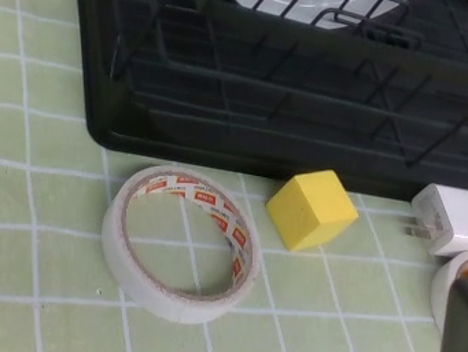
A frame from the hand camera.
Which way would a fan aimed from the yellow cube at column 310, row 209 at the white cube at column 460, row 220 push the air, right or left as seen by the camera?
A. right
B. left
Answer: A
Which side of the white cube at column 460, row 220, left or right from the camera's view, is nearer to the yellow cube at column 310, row 209 for a hand to reach in?
A. left
B. right
Answer: A
To set a cup down right next to the rack at column 405, row 99, which side of the image should it go on, left or right?
A. left
B. right
Answer: B
